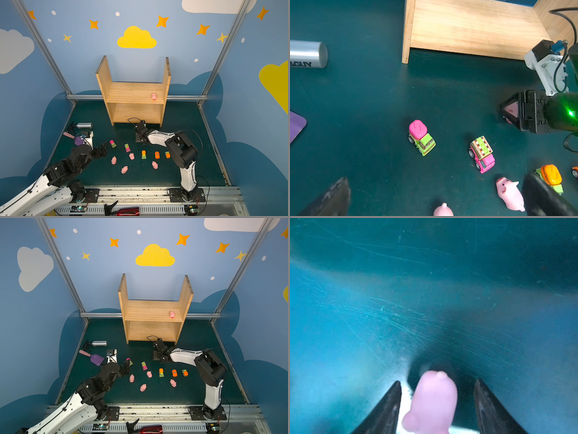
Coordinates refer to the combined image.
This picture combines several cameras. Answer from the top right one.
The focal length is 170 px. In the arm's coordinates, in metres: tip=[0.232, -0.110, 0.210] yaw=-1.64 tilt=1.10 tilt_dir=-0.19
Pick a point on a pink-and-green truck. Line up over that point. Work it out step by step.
Pink-and-green truck: pixel (421, 137)
Spot straight below the gripper: (401, 205)
Error right in the image ≈ 0.021 m
Error up in the image ≈ 0.084 m
Image right, in the arm's axes = (cos(yaw), sin(yaw)) = (cos(-1.64), sin(-1.64)) = (-0.069, -0.998)
Image up, in the arm's axes = (-sin(yaw), cos(yaw)) = (0.998, -0.069)
Move = error right × image right + error up × image up = 0.021 × (-0.069, -0.998) + 0.084 × (0.998, -0.069) = (0.082, -0.027) m
Target = tip + move = (0.232, -0.110) + (0.082, -0.027) = (0.314, -0.137) m
Distance to move = √(0.082² + (-0.027)²) = 0.086 m
Lined up before moving (within 0.02 m)? 0.086 ≥ 0.02, so no
